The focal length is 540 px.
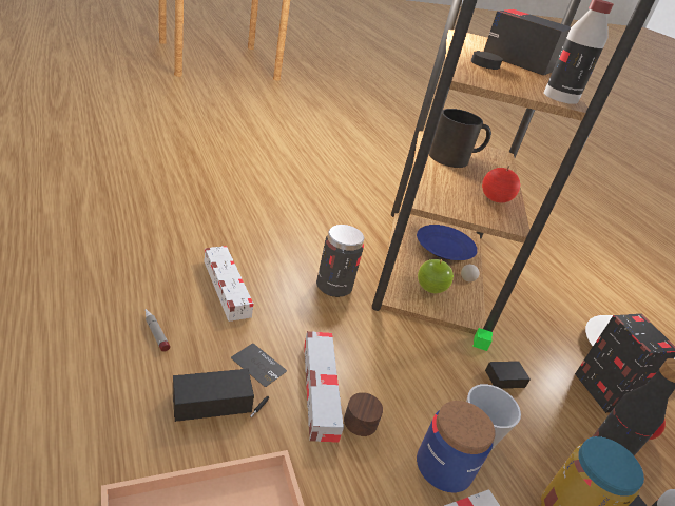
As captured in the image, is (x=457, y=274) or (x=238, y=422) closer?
(x=238, y=422)

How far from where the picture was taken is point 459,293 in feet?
3.845

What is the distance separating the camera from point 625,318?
961 mm

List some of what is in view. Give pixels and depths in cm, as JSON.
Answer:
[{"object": "box", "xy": [212, 394], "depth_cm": 80.0}, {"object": "block", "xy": [482, 338], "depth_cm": 104.4}]

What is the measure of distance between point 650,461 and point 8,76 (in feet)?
6.441

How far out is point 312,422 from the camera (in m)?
0.805

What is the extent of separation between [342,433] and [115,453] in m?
0.331

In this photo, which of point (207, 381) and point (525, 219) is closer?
point (207, 381)

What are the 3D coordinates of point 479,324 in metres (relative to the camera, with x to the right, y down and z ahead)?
(0.288, 0.145, 1.100)

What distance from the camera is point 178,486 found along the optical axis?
0.717m

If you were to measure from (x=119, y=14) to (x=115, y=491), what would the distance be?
2.367 m

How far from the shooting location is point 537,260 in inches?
53.88

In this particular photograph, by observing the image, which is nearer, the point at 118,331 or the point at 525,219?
the point at 118,331

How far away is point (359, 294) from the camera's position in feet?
3.690

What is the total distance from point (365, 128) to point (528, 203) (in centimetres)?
60.9

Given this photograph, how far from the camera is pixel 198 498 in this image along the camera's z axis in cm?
70.9

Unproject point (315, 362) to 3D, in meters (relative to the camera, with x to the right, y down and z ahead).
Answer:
(-0.036, 0.183, 0.898)

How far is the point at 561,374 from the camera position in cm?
104.4
